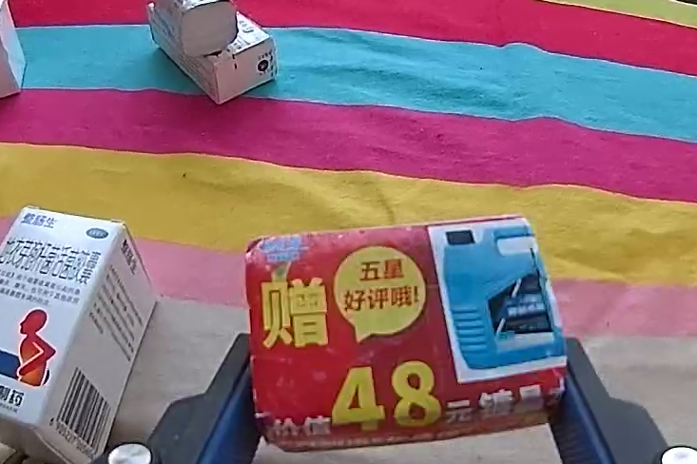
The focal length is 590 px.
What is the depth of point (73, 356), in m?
0.128
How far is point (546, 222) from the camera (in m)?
0.218
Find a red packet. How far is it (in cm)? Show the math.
Position in the image: (406, 335)
Edges: (251, 347), (559, 320)
Size in pixels = sqrt((559 - 251)^2 + (347 - 320)^2) = 309 px
Actual size ≈ 5.7 cm
Distance from the camera = focal length * actual size / size in pixels = 590 * 5.7 / 309 = 10.9 cm
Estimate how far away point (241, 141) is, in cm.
23.8
